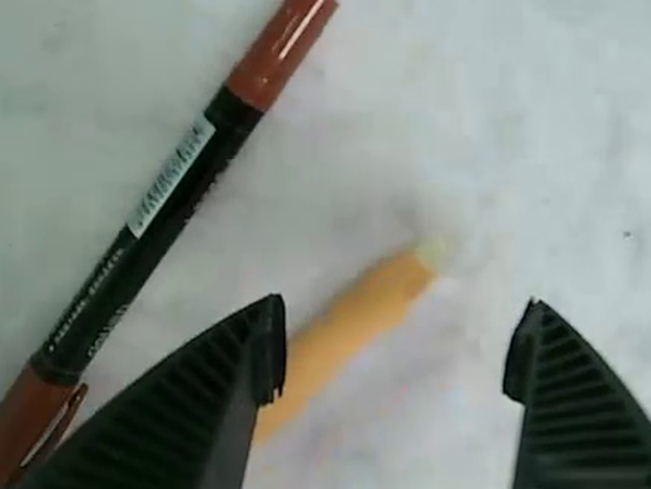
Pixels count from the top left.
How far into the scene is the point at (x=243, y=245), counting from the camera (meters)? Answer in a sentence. The distance between the lens and the point at (x=243, y=245) is 0.147m.
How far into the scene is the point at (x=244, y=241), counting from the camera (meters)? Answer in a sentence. The distance between the lens and the point at (x=244, y=241) is 0.147m.
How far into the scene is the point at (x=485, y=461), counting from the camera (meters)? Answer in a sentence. The distance between the lens and the point at (x=485, y=461) is 0.153m.
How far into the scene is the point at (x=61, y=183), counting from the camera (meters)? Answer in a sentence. The distance between the lens and the point at (x=61, y=183) is 0.148m.
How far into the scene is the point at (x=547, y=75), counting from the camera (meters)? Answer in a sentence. The distance between the lens and the point at (x=547, y=75) is 0.132m.
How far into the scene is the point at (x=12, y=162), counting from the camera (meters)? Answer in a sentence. The distance between the lens and the point at (x=12, y=162) is 0.148m.
